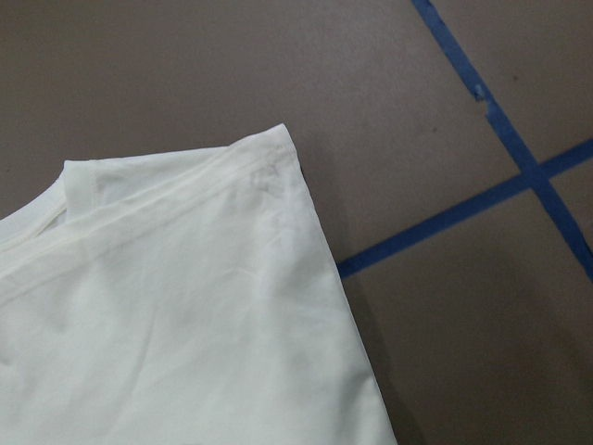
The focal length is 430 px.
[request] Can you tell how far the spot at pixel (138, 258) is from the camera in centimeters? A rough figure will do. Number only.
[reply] 29
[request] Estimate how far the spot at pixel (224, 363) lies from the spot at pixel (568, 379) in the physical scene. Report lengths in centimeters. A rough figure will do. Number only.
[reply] 19
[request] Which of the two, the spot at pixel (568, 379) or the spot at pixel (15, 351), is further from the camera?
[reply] spot at pixel (15, 351)
